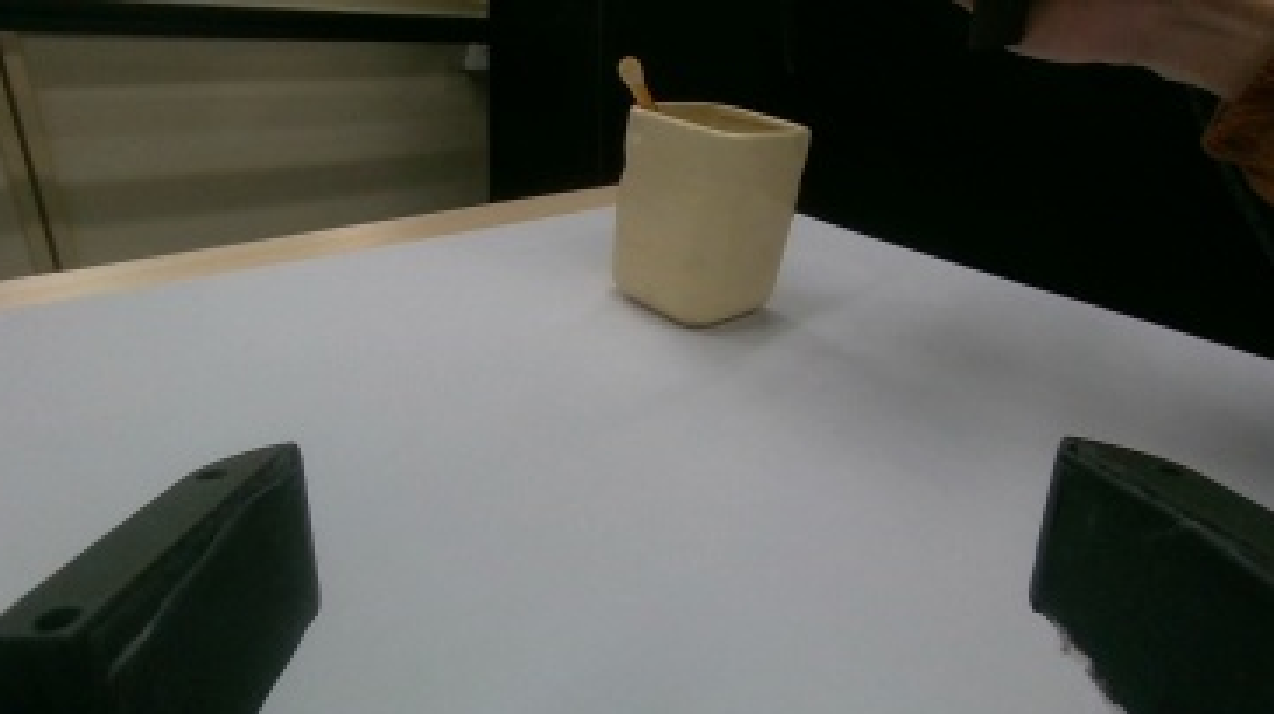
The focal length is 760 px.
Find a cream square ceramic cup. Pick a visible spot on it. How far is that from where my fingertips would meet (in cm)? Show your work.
Where the fingertips would meet: at (669, 465), depth ≈ 11.2 cm
Cream square ceramic cup: at (715, 155), depth ≈ 38.4 cm
Ahead = object depth − fingertip depth = 38.4 − 11.2 = 27.2 cm
Right of the fingertips ≈ 5.0 cm
Down from the fingertips ≈ -14.1 cm
Straight-line distance = √(ahead² + right² + down²) = √(27.2² + 5.0² + (-14.1)²) = 31.0 cm
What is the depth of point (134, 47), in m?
1.266
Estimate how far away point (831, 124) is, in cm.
109.2
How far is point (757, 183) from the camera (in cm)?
40.0
